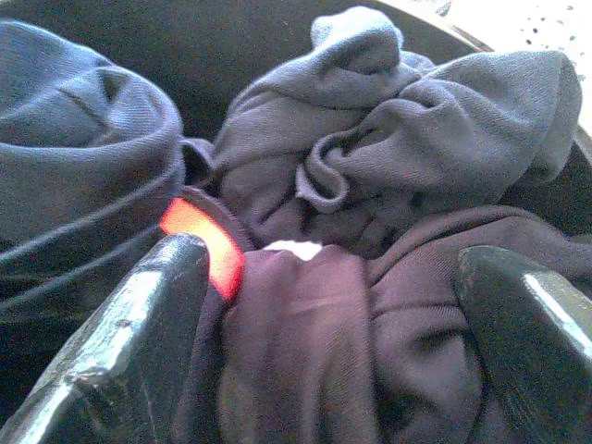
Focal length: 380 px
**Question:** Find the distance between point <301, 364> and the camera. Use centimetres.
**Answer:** Looks like 10.0 centimetres.

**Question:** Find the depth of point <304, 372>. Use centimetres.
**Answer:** 9.8 centimetres or so.

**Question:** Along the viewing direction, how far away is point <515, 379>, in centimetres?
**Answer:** Estimated at 7.6 centimetres.

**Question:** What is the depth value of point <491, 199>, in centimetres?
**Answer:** The depth is 13.4 centimetres.

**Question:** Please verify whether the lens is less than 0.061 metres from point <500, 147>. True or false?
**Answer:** false

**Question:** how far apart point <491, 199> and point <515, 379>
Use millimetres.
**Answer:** Best guess: 74 millimetres.

